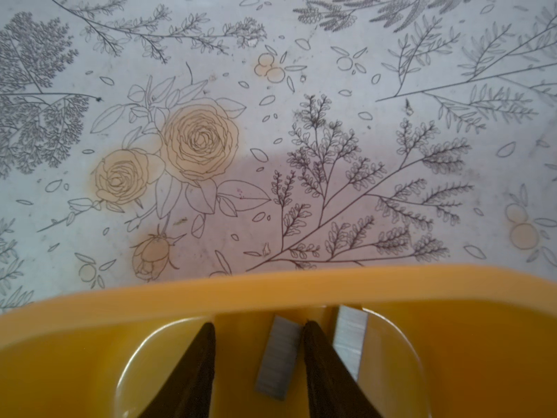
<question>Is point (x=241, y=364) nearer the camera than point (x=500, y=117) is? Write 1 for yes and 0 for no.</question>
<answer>1</answer>
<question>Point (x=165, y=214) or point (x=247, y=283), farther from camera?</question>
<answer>point (x=165, y=214)</answer>
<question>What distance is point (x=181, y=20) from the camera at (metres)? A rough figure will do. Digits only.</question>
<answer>0.12</answer>
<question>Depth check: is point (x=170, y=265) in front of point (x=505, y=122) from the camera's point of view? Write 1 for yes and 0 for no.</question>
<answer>1</answer>
